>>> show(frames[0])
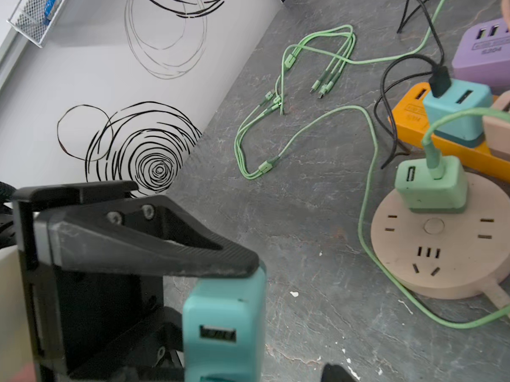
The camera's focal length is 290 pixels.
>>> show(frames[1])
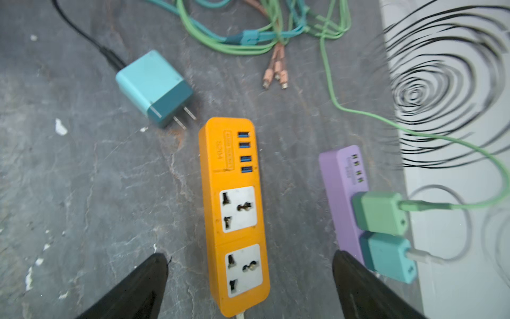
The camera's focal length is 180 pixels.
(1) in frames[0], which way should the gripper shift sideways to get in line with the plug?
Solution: Right.
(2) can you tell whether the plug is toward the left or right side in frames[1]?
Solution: Left.
